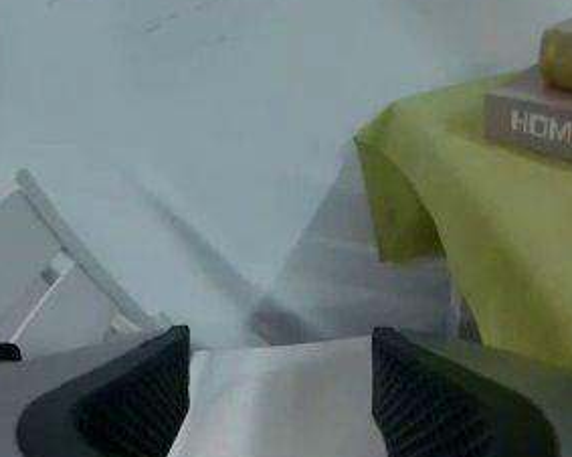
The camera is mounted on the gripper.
Give the depth of pixel (263,108) relative to the camera.
=> 41.4 cm
Give the depth of pixel (166,142) relative to the camera.
=> 45.7 cm
Give the depth of pixel (235,67) relative to the camera.
=> 37.9 cm
Give the depth of pixel (91,96) relative to the camera.
=> 41.0 cm
